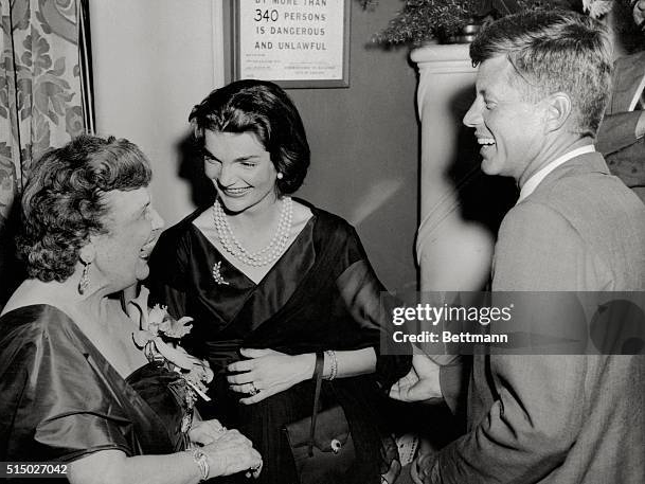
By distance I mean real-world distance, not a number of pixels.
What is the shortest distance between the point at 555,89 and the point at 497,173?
0.66 ft

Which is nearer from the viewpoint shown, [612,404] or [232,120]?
[612,404]

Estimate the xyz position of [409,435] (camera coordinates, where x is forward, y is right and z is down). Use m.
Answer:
(2.79, 0.38, 0.84)

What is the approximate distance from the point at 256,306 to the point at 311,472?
468 mm

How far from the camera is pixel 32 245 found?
138 centimetres

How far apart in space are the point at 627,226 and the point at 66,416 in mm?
1097

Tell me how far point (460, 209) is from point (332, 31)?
0.95 m

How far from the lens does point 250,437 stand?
1.68 m

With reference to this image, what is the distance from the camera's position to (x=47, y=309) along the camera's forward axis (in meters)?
1.32

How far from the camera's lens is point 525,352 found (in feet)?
3.59

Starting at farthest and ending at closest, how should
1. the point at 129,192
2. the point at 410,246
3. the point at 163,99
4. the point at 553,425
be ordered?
1. the point at 410,246
2. the point at 163,99
3. the point at 129,192
4. the point at 553,425

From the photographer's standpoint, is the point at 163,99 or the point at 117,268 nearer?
the point at 117,268

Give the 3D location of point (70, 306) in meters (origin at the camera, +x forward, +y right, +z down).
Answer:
(1.39, -0.54, 0.14)

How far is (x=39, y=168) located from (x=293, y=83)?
1.58 m

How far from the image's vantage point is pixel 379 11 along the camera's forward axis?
2887 mm

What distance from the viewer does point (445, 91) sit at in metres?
2.76

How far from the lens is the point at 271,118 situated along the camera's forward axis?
1.76m

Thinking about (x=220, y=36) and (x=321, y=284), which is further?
(x=220, y=36)

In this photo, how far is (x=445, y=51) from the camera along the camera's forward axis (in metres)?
2.67

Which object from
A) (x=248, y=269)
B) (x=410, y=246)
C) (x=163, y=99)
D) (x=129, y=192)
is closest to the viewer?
(x=129, y=192)

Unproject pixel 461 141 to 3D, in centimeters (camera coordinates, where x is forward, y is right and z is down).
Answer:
(278, 60, -43)

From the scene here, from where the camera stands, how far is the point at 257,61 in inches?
106

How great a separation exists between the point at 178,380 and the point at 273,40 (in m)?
1.61
